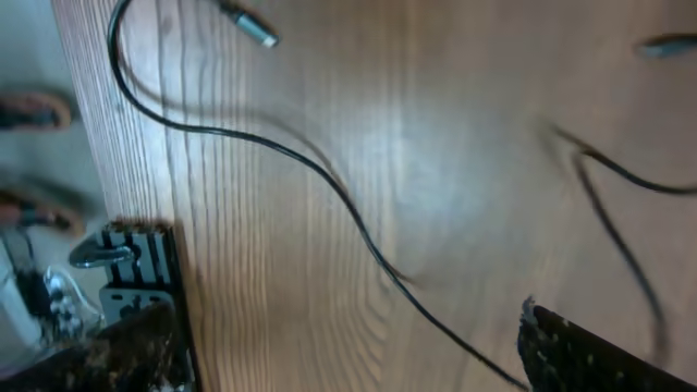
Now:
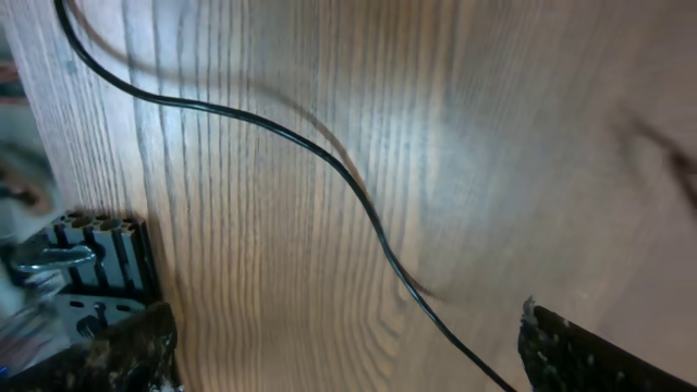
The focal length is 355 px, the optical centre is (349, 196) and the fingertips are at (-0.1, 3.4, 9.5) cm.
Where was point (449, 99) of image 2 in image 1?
[407, 118]
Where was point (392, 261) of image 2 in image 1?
[374, 252]
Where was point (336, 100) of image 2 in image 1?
[320, 122]
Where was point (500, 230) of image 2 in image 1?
[461, 222]
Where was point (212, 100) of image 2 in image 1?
[225, 127]
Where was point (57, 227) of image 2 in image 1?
[103, 232]
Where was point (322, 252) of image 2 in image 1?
[316, 245]
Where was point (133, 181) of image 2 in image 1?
[163, 193]
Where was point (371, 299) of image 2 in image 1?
[360, 286]
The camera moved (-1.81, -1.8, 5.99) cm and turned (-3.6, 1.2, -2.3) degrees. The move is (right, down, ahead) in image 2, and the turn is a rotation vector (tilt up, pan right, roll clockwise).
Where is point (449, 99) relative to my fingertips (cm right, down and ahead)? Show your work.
In image 1: (407, 118)
Lens distortion: small
With the camera's turn undone = (407, 118) rotated by (3.6, -1.2, 2.3) degrees = (404, 97)
Disparity in x = 404 - 449 = -45 px
Pixels from centre = 404 - 349 = 55 px
Depth = (focal length × move right - pixels from centre × move ahead) / disparity = (355 × (-1.81) - 55 × 5.99) / (-45) = (-642.55 - 329.45) / (-45) = -972 / (-45) = 21.6 cm
Right of the camera = (x - centre x) × depth / focal length = (449 - 349) × 21.6 / 355 = 6.1 cm
Down from the camera = (y - centre y) × depth / focal length = (99 - 196) × 21.6 / 355 = -5.9 cm
Offset = (right, down, depth) - fingertips = (6.1, -5.9, 21.6) - (-0.1, 3.4, 9.5) = (6.2, -9.3, 12.1) cm
Between the fingers? no
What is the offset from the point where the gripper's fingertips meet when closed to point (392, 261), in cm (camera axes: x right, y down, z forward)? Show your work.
In image 1: (374, 252)
Lens distortion: small
With the camera's turn undone = (374, 252) rotated by (3.6, -1.2, 2.3) degrees = (365, 230)
Disparity in y = 230 - 261 = -31 px
Pixels from centre = 230 - 196 = 34 px
Depth = (focal length × move down - pixels from centre × move ahead) / disparity = (355 × (-1.8) - 34 × 5.99) / (-31) = (-639 - 203.66) / (-31) = -842.66 / (-31) = 27.2 cm
Right of the camera = (x - centre x) × depth / focal length = (392 - 349) × 27.2 / 355 = 3.3 cm
Down from the camera = (y - centre y) × depth / focal length = (261 - 196) × 27.2 / 355 = 5.0 cm
Offset = (right, down, depth) - fingertips = (3.3, 5.0, 27.2) - (-0.1, 3.4, 9.5) = (3.4, 1.6, 17.7) cm
Between the fingers? no
